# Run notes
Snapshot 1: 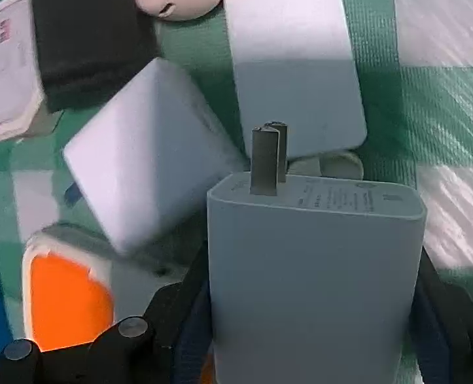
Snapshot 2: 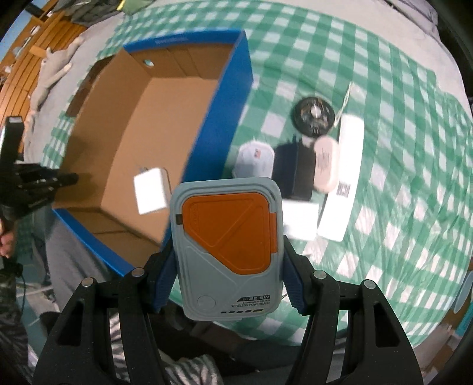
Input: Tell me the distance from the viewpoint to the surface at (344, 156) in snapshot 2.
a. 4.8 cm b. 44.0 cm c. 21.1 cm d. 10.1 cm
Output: c. 21.1 cm
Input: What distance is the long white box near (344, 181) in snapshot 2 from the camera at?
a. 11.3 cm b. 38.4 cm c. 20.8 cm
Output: c. 20.8 cm
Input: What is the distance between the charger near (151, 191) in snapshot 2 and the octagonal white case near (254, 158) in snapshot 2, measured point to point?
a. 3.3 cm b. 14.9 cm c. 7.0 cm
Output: b. 14.9 cm
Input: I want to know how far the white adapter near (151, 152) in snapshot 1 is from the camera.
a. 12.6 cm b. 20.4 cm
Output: a. 12.6 cm
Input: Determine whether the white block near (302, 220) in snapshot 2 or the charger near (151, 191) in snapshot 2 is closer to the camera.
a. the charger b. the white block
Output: b. the white block
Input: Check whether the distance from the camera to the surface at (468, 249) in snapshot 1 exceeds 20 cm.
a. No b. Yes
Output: a. No
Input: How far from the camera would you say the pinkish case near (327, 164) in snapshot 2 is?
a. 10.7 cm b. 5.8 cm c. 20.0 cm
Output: c. 20.0 cm
